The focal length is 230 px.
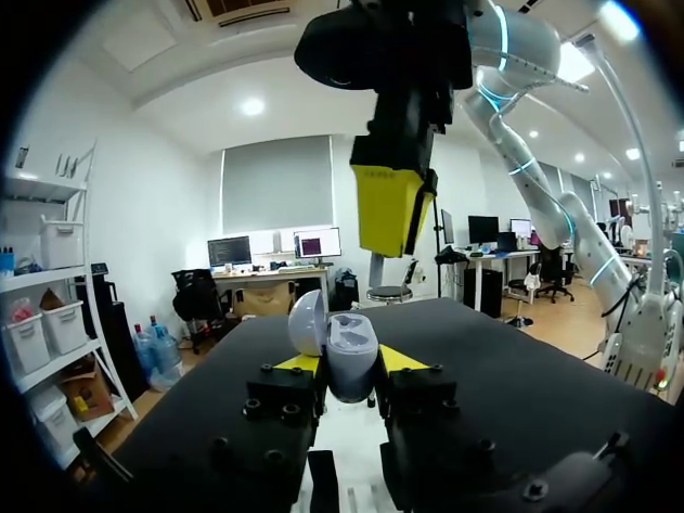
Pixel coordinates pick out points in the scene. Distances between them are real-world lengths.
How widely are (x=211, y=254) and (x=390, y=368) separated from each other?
300.7 cm

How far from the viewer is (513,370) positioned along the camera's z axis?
24.2 centimetres

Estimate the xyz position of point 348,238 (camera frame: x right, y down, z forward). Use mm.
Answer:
(82, -234, 2892)

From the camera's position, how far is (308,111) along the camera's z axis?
2214 millimetres

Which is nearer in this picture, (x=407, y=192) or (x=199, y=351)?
(x=407, y=192)

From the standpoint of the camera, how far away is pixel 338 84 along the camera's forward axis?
0.125m

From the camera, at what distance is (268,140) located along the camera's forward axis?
2.797 m

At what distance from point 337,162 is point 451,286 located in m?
2.251

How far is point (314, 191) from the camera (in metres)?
2.860

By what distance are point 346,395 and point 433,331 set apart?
1.391ft

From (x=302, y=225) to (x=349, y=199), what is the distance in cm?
68.4

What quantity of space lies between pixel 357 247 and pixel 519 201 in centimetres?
301.3

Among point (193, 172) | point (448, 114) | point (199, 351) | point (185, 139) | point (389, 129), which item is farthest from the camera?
point (193, 172)

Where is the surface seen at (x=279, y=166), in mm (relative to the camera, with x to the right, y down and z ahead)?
(-851, -1210, 2826)

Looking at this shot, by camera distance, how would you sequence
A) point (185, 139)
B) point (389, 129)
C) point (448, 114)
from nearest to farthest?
point (389, 129)
point (448, 114)
point (185, 139)

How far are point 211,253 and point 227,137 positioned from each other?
1539 millimetres

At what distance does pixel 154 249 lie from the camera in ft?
5.883

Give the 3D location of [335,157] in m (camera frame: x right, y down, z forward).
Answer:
(-0.095, -1.323, 2.864)

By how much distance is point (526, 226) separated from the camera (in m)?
3.023

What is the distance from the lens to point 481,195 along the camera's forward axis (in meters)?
2.907

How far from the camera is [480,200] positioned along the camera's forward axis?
290.7cm

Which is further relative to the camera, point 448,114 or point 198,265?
point 198,265

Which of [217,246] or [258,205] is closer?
[217,246]
